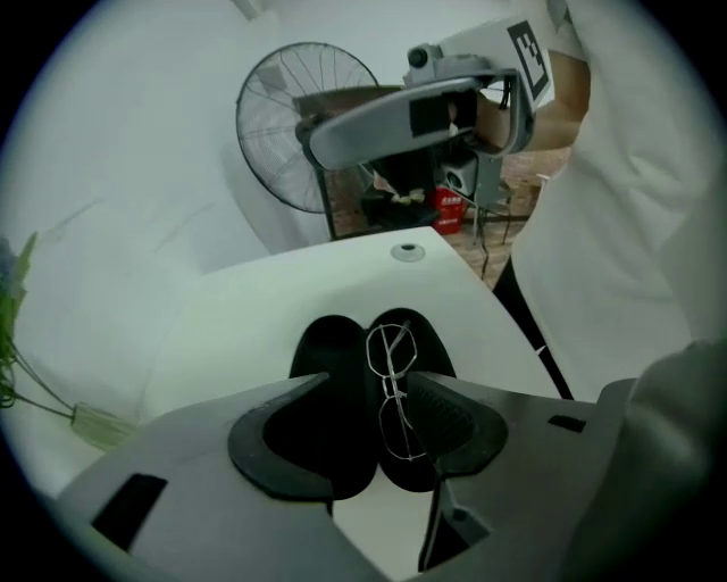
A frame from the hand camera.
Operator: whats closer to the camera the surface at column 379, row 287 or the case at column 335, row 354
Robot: the case at column 335, row 354
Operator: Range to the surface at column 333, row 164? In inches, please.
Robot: 3.0in
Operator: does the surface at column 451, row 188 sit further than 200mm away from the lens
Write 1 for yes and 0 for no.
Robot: 0
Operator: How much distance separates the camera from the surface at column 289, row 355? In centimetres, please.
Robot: 19.3cm
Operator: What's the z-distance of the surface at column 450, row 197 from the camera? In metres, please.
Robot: 1.182m
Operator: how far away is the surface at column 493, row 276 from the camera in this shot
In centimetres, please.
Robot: 108.2cm
